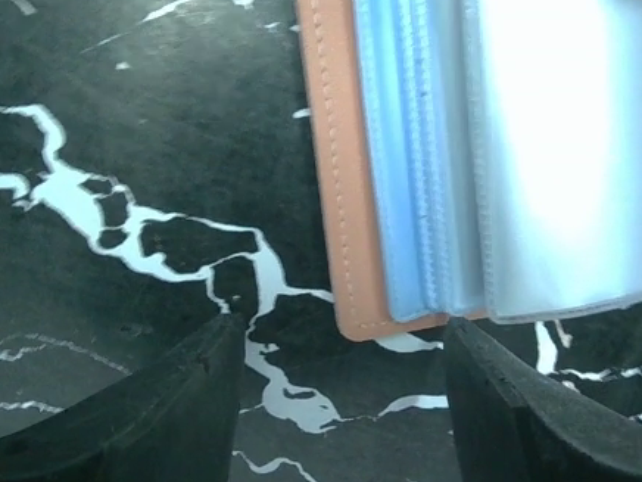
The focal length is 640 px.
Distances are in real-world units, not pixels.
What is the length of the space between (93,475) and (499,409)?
0.056m

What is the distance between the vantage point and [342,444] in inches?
6.40

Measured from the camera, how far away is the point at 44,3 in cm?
13.2

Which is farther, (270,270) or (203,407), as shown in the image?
(270,270)

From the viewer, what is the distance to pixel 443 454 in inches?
6.56

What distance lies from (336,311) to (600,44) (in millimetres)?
79

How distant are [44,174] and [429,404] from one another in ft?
0.349

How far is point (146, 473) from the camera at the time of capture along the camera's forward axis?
0.259 feet

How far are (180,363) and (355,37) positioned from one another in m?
0.074

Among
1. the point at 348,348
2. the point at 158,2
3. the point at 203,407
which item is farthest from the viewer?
the point at 348,348

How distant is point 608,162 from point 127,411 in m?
0.102

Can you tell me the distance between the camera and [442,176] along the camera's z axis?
0.443 feet

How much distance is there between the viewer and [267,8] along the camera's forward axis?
13.6 centimetres

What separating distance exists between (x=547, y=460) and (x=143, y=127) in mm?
106

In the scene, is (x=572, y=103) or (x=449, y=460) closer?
(x=572, y=103)

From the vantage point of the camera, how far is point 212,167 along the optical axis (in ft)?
0.469

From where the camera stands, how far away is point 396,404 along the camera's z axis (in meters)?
0.162

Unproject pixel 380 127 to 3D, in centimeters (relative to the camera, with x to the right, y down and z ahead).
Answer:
(1.3, -2.4, 13.6)

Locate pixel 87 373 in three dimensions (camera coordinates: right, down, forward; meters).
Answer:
(-0.055, 0.031, 0.151)

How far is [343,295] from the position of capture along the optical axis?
146mm

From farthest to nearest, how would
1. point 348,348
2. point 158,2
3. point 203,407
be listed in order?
point 348,348
point 158,2
point 203,407

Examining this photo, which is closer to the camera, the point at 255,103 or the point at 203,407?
the point at 203,407

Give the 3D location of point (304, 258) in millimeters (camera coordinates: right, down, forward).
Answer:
(-4, 4, 150)
